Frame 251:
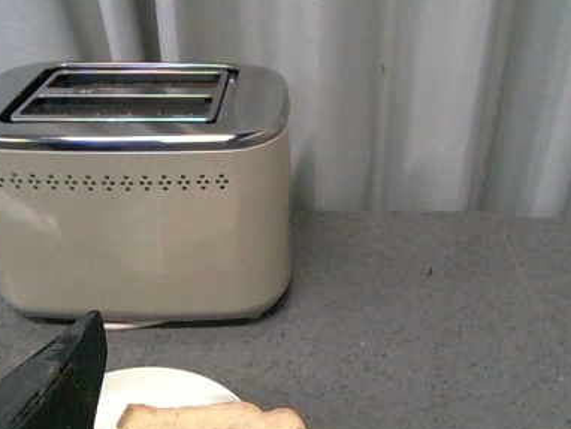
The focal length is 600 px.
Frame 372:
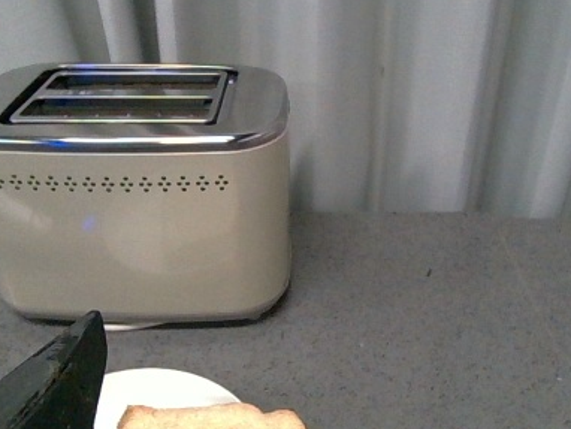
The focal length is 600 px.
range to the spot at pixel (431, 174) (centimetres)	65.7
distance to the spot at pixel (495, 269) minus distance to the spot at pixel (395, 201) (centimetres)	-12.6
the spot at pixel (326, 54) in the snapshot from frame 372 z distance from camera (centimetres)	58.2
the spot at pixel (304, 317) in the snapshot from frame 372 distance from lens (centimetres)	52.1
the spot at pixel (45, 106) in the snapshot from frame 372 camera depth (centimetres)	45.6
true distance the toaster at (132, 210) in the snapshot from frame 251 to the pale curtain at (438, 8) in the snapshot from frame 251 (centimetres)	34.8
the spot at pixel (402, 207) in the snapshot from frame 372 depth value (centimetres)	70.4
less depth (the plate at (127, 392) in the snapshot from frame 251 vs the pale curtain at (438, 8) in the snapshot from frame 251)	plate
